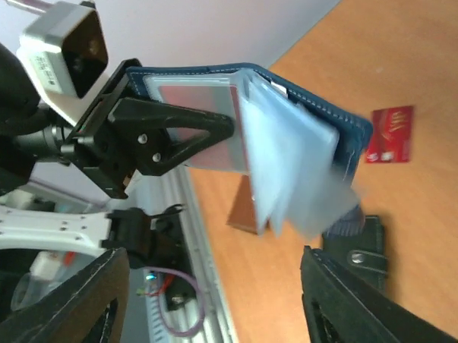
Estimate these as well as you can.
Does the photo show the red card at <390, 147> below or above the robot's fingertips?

above

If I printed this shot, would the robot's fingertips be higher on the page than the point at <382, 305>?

yes

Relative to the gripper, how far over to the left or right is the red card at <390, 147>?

right 230 mm

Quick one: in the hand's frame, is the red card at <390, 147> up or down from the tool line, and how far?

down 85 mm

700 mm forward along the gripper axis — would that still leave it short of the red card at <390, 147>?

no

